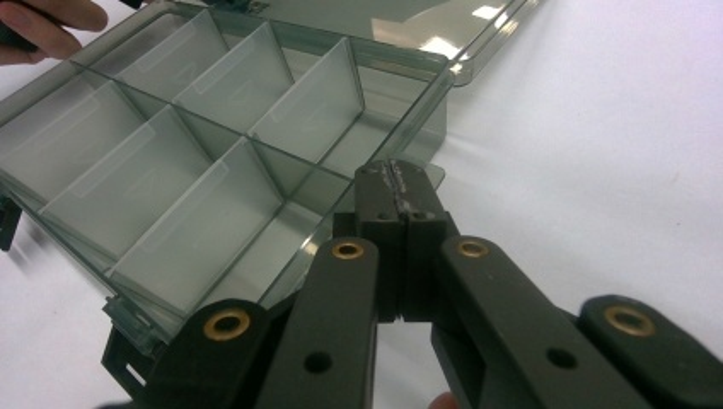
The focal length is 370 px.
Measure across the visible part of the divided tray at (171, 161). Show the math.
True span ≈ 13.2 cm
Edge pixels: (76, 257), (339, 35)
Apparent span = √((339 − 76)² + (257 − 35)²) = 344 px
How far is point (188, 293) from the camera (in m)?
0.14
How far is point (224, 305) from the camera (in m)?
0.06
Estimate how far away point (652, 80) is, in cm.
17.0
